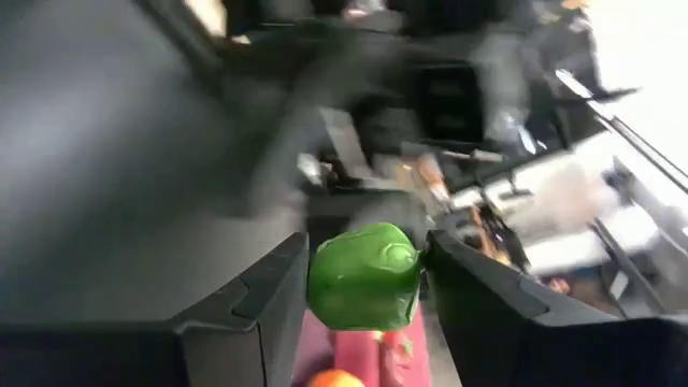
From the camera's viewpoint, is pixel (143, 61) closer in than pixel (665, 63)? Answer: yes
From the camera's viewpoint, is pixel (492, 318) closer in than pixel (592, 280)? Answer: yes
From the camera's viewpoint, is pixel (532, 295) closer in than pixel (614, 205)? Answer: yes
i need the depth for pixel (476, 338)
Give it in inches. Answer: about 3.0 in
